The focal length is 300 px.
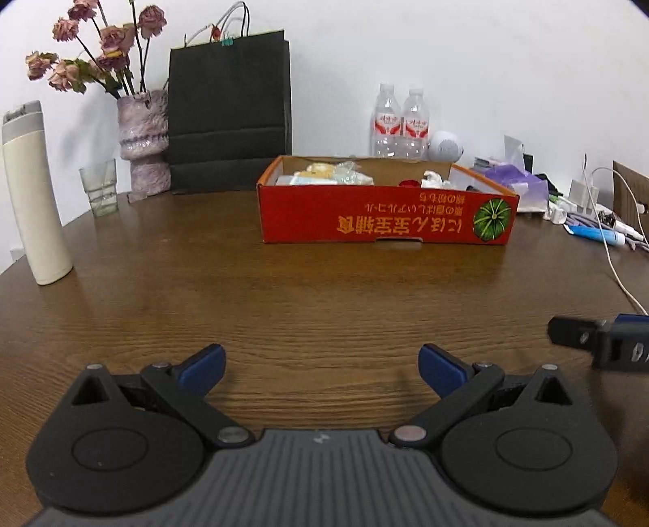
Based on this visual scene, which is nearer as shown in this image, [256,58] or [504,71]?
[256,58]

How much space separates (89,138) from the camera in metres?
0.609

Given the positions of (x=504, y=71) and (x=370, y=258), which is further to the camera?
(x=504, y=71)

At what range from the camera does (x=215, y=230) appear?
0.397 metres

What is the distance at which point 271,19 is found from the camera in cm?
50.2

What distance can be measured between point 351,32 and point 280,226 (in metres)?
0.532

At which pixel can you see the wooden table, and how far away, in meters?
(284, 300), 0.255 meters

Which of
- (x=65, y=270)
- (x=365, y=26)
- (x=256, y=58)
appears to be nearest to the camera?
(x=65, y=270)

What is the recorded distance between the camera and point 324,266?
1.009 ft

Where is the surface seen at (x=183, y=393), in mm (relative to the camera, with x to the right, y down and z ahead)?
(-40, 34, 75)

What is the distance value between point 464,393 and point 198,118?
2.081 ft

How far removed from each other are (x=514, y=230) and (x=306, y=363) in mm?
417

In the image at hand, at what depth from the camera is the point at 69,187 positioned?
674 mm

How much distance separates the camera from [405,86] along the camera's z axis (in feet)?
1.926

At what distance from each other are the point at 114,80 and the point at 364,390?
0.733 m

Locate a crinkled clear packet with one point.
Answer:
[345,170]

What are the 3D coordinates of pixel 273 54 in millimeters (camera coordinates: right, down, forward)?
(-95, -413, 461)

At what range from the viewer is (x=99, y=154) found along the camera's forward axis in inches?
25.05

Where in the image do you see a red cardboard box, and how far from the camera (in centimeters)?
(387, 219), 34.2 centimeters

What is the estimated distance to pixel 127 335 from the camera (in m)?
0.207
